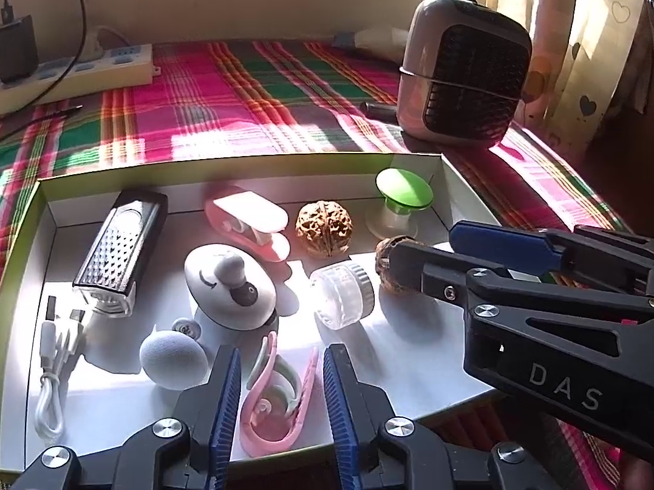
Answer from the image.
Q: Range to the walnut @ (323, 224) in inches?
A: 7.1
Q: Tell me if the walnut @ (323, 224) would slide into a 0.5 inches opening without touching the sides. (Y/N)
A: N
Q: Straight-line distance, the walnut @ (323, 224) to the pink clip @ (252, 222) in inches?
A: 1.4
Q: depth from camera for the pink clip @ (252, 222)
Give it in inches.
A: 6.9
